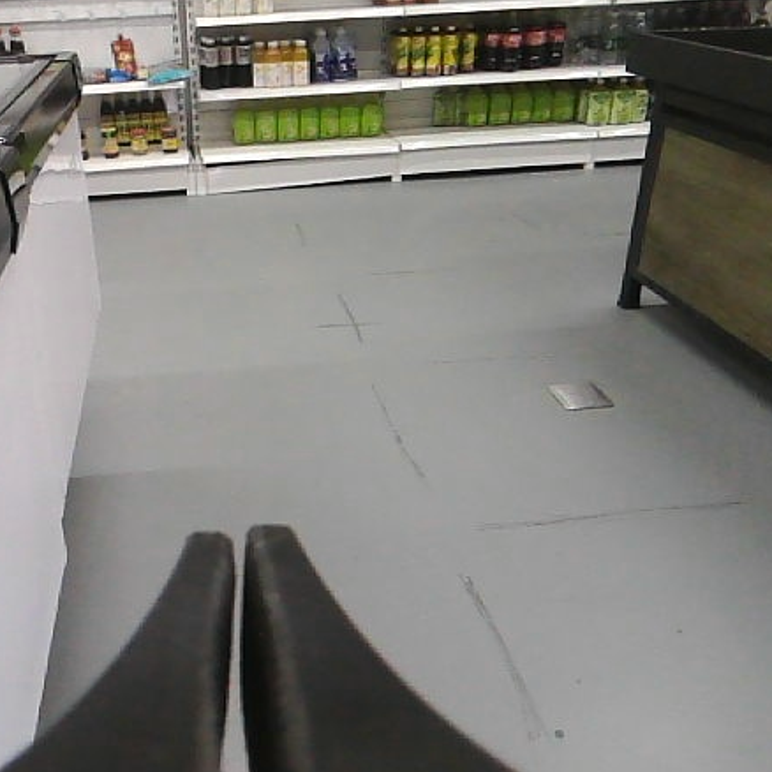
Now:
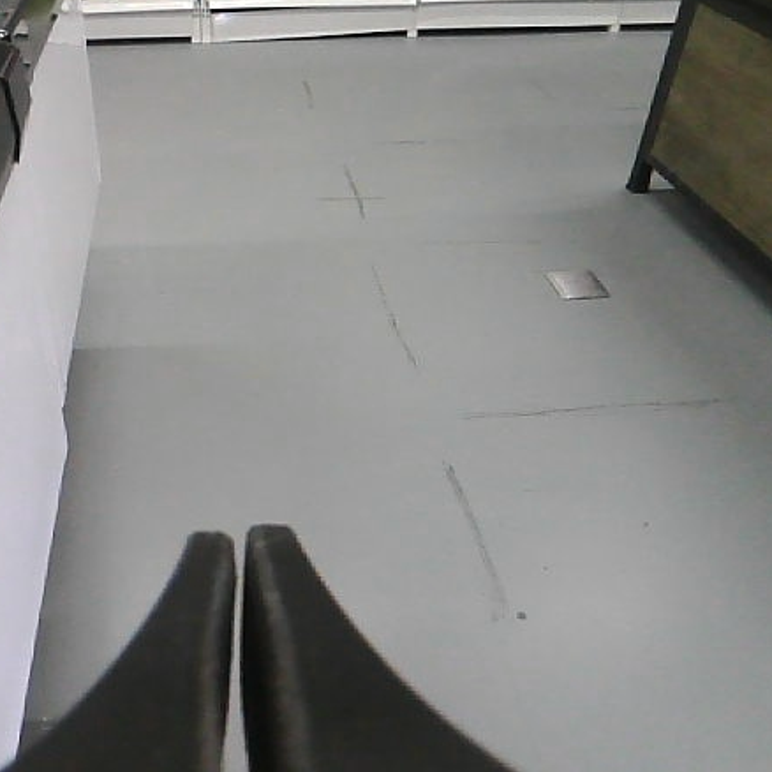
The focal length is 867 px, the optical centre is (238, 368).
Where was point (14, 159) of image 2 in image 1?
[12, 249]
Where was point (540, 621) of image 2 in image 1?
[580, 739]
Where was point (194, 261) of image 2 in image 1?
[195, 388]
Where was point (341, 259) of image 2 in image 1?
[341, 381]
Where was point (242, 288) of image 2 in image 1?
[244, 411]
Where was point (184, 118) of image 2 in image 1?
[181, 260]
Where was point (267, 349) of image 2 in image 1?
[271, 469]
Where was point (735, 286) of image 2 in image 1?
[739, 391]
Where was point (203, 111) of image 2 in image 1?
[200, 254]
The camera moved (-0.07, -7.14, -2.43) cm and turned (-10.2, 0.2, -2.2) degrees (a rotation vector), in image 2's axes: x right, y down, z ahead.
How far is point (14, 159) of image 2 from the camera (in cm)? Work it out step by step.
Match in image 1: (12, 249)
Lens distortion: small
Corrected for the turn = (12, 249) rotated by (10.2, -0.2, 2.2) degrees = (7, 77)
Disparity in y = 77 - 159 = -82 px
Pixels from centre = 77 - 368 = -291 px
Depth = (focal length * move down - pixels from centre * move ahead) / disparity = (867 * (-7.14) - (-291) * (-2.43)) / (-82) = (-6190.38 - 707.13) / (-82) = -6897.51 / (-82) = 84.1 cm
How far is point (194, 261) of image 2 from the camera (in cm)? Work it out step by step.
Match in image 1: (195, 388)
Lens distortion: small
Corrected for the turn = (195, 388) rotated by (10.2, -0.2, 2.2) degrees = (194, 231)
Disparity in y = 231 - 261 = -30 px
Pixels from centre = 231 - 368 = -137 px
Depth = (focal length * move down - pixels from centre * move ahead) / disparity = (867 * (-7.14) - (-137) * (-2.43)) / (-30) = (-6190.38 - 332.91) / (-30) = -6523.29 / (-30) = 217.4 cm
